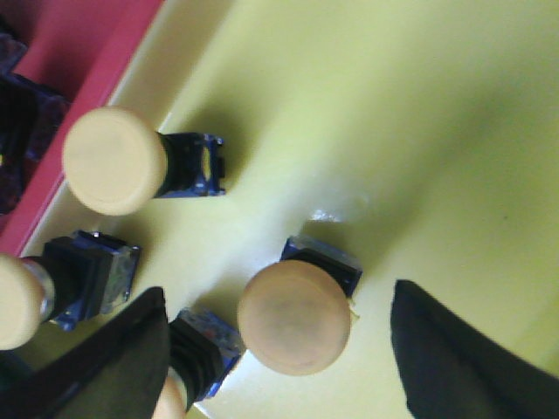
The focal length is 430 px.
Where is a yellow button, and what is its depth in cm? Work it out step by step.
Position in the image: (113, 156)
Edges: (78, 119), (146, 201)
Size in pixels = √((146 − 78)² + (201 − 119)²) = 107 px
Real size ≈ 3.8 cm
Distance = focal length × real size / size in pixels = 430 × 3.8 / 107 = 15.3 cm
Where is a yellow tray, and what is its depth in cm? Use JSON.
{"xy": [389, 130], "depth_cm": 20.8}
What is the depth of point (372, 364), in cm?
21.4
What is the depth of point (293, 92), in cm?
21.7
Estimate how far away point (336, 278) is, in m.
0.176
